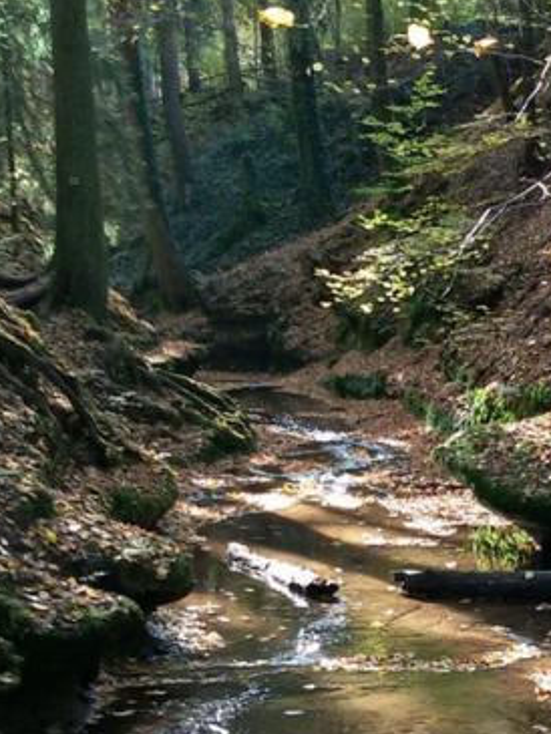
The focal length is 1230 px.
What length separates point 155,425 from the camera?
1794cm

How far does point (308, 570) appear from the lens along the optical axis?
12.7 m

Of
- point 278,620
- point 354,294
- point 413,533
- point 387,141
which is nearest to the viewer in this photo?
point 278,620

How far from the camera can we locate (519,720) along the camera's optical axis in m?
8.26

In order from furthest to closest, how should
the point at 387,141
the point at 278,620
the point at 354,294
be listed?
the point at 387,141, the point at 354,294, the point at 278,620

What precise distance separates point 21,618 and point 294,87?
2386 cm

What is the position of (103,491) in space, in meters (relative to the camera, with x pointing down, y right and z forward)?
(1.27, -1.72, 12.49)

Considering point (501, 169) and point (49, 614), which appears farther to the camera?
point (501, 169)

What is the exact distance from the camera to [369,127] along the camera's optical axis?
2841 centimetres

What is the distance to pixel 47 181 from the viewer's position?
27384 millimetres

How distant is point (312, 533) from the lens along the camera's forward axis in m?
14.6

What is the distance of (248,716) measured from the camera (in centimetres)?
895

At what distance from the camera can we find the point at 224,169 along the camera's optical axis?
1573 inches

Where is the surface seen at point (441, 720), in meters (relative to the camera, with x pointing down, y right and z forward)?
(2.50, 1.17, 8.43)

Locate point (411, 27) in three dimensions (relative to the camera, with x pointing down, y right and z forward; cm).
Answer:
(-103, 42, 388)

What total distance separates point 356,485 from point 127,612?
798cm

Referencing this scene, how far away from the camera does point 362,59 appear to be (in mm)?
34634

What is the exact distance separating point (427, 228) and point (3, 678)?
39.3 feet

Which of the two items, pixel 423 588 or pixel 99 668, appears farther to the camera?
pixel 423 588

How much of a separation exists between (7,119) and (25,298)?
27.2ft

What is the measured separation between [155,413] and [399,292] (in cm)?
502

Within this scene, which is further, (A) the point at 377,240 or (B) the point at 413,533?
(A) the point at 377,240

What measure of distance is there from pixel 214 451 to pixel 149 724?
954cm
